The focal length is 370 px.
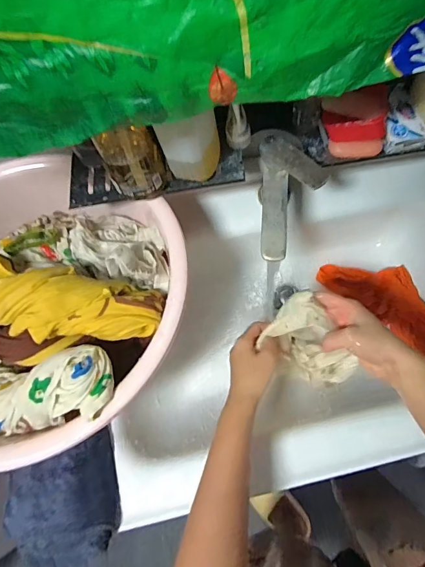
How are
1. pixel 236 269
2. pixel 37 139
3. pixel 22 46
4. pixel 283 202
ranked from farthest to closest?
pixel 236 269 > pixel 283 202 > pixel 37 139 > pixel 22 46

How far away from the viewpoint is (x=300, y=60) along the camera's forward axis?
263mm

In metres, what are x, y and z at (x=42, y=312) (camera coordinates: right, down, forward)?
(-0.183, 0.023, 0.462)

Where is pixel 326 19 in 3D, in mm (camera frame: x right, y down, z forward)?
(84, -196, 233)

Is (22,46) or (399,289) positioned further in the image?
(399,289)

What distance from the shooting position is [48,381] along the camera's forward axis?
46.0 cm

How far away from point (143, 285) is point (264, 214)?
0.637 ft

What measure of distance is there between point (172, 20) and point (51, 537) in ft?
1.988

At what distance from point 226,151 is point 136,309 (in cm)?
25.2

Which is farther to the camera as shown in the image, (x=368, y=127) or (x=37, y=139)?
(x=368, y=127)

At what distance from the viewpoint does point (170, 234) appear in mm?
514

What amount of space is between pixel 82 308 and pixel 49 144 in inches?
7.79

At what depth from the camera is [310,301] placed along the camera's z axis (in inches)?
18.43

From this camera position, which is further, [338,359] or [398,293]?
[398,293]

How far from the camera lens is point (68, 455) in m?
0.583

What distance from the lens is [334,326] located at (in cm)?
46.7

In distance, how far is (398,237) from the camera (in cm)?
69.1

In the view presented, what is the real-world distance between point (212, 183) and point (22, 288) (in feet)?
0.863

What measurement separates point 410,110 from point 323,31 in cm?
30.8

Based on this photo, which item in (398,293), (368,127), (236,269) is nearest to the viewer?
(368,127)

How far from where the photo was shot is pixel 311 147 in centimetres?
50.9

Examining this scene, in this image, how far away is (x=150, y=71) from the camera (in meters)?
0.256

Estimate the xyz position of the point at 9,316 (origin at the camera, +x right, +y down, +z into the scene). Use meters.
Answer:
(-0.222, 0.027, 0.474)
